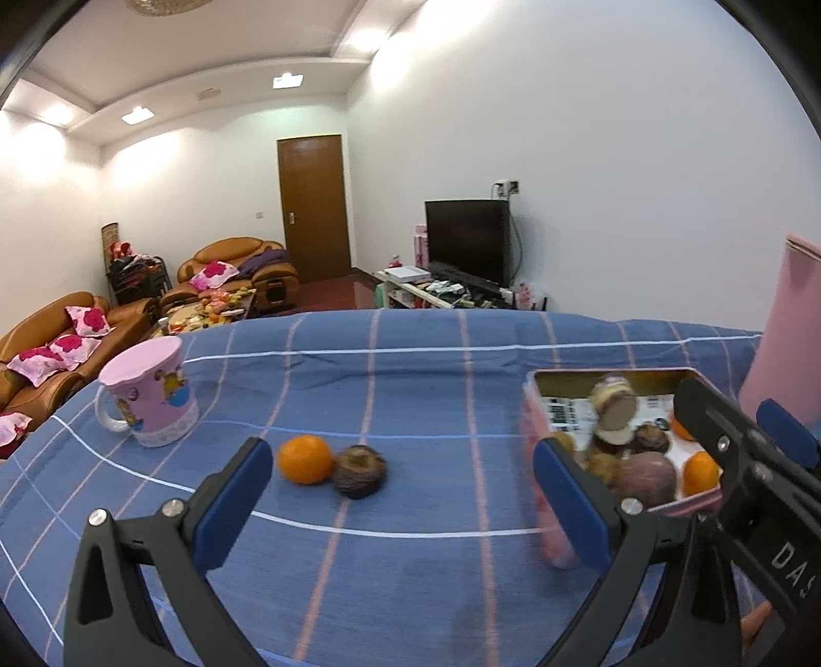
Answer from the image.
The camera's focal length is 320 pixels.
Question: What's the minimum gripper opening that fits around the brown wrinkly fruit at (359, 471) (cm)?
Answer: 3.5 cm.

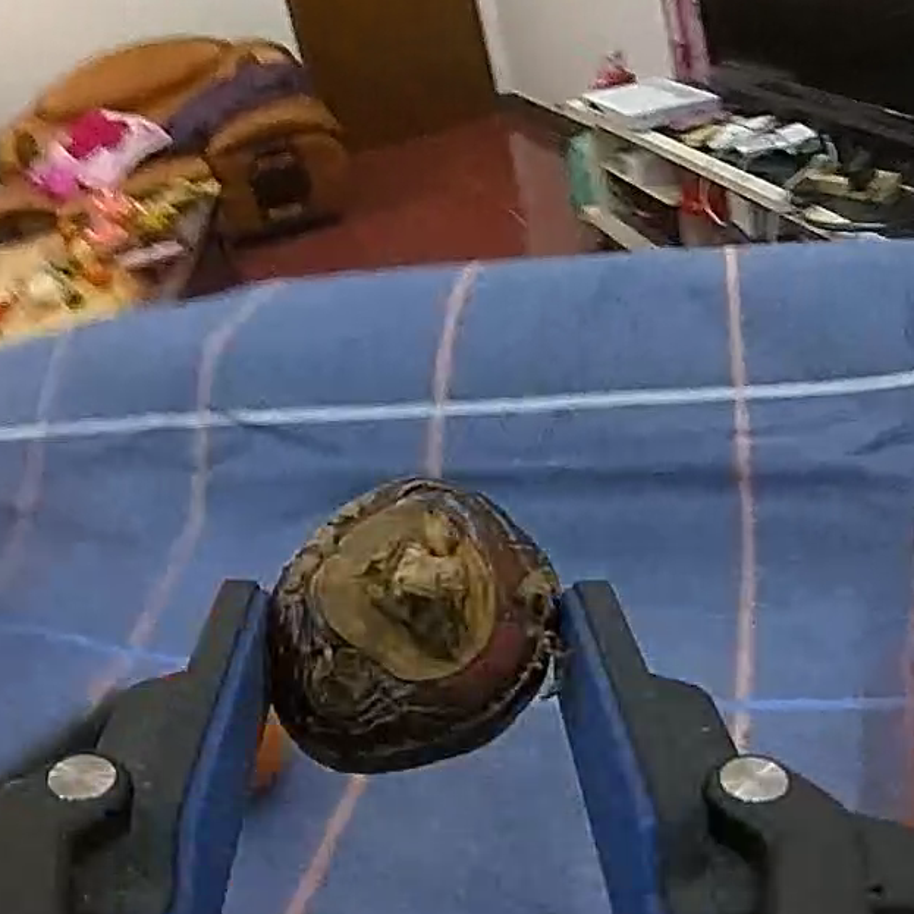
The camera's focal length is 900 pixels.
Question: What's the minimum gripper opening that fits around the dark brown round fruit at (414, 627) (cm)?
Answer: 4.1 cm.

